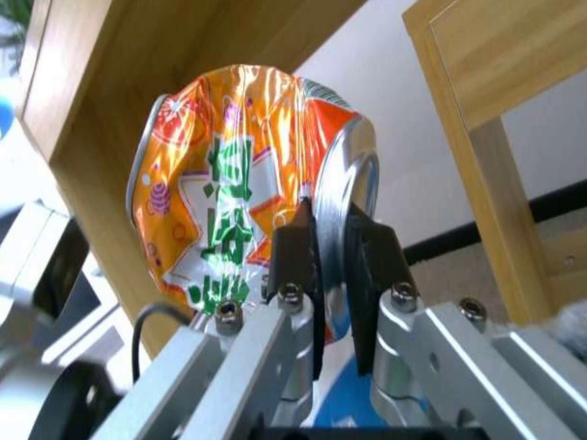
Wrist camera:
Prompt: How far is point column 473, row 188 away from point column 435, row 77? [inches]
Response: 3.3 in

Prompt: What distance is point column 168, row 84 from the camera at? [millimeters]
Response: 792 mm

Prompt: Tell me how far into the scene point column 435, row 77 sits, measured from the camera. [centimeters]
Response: 26.8 cm

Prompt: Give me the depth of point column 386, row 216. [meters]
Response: 0.949 m

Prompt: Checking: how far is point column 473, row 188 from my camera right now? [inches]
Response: 11.0 in

